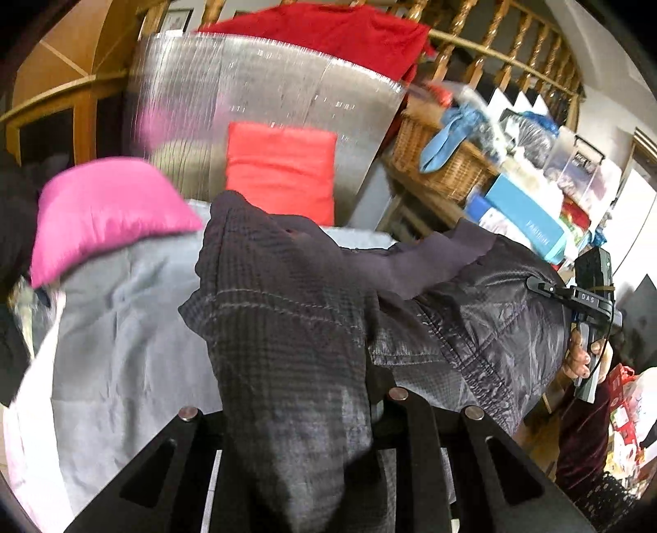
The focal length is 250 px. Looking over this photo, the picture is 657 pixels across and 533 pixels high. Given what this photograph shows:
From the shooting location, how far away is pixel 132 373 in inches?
12.21

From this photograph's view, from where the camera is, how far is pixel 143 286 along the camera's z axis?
0.428 meters

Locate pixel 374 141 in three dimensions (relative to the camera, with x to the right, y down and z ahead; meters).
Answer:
(0.196, -0.581, 0.911)

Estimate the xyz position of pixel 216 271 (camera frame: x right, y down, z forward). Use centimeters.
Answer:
(-4.2, -0.4, 9.0)

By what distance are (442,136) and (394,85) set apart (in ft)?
1.191

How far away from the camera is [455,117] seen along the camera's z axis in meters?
0.565

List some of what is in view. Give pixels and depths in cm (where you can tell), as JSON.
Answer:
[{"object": "pink pillow", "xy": [102, 213]}, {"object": "grey bed cover", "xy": [122, 328], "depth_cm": 35.5}, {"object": "red cushion", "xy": [283, 172], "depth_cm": 77.4}, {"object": "silver foil mat", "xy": [267, 82], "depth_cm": 62.8}, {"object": "large dark garment", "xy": [287, 308]}, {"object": "wicker basket", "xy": [463, 174], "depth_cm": 66.9}]

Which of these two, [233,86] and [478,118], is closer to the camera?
[478,118]

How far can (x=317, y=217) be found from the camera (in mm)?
840

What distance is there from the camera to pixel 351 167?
98.3cm

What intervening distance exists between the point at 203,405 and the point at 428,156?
0.806m

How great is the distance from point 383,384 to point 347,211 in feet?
3.703

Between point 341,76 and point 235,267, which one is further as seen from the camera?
point 341,76

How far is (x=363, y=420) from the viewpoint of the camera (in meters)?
0.071

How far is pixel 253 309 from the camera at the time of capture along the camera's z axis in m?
0.078

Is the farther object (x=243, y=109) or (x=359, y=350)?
(x=243, y=109)

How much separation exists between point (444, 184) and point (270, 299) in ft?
2.655

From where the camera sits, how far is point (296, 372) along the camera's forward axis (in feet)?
0.228
